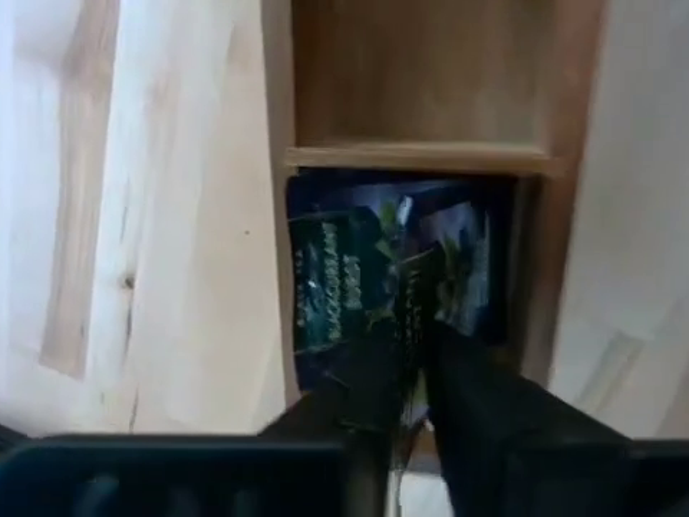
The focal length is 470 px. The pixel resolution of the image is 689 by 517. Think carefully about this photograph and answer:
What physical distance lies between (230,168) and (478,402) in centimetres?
14.2

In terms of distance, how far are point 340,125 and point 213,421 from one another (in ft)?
0.50

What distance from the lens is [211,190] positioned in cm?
18.6

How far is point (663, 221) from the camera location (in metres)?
0.15

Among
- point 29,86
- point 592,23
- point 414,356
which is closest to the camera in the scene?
point 414,356

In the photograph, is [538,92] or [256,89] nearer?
[538,92]

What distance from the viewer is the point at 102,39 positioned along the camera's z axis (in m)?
0.18

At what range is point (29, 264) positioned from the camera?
0.22 metres

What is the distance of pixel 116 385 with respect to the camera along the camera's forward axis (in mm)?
233

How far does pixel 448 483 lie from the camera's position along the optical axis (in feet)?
0.28

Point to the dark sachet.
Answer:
(394, 273)

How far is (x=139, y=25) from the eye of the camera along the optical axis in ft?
0.57

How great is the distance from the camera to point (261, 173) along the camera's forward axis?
0.18 meters

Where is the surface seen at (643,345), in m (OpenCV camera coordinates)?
(0.108, 0.031, 0.160)

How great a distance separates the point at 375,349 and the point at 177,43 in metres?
0.14

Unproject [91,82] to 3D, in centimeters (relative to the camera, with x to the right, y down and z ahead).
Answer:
(-9.7, -6.8, 18.5)

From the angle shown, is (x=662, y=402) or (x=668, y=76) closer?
(x=668, y=76)

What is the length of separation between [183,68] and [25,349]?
16.7 centimetres

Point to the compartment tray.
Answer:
(424,86)
